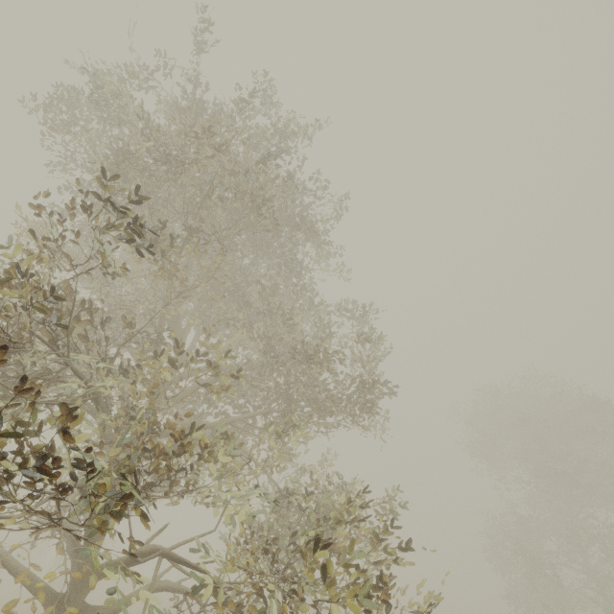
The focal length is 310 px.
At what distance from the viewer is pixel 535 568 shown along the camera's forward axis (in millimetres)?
18094

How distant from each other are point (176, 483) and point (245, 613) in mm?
4286

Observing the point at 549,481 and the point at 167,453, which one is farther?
the point at 549,481

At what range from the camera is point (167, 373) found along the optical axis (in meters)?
4.66

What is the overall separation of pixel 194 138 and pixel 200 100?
2569 millimetres

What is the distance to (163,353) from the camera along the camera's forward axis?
185 inches

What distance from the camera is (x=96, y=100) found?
20.5 ft

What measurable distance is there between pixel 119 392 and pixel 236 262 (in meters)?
6.25

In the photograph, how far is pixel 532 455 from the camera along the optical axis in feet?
69.9

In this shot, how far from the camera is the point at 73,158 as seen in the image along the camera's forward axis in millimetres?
7832

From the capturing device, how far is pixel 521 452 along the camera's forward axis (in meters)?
23.2

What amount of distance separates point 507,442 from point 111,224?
3455 centimetres

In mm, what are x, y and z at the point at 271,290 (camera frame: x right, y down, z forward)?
(-1032, -495, 9047)

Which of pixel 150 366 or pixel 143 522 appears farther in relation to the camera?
pixel 150 366

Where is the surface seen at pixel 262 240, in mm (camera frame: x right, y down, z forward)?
(-1235, -1846, 8500)

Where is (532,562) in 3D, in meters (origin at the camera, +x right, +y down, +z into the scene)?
(13.50, 15.28, 18.34)

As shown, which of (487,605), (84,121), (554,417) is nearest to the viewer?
(84,121)

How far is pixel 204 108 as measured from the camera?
305 inches

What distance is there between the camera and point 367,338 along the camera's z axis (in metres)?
7.77

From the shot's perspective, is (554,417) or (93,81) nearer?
(93,81)

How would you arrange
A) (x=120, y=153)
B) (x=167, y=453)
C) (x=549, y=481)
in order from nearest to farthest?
(x=167, y=453) < (x=120, y=153) < (x=549, y=481)
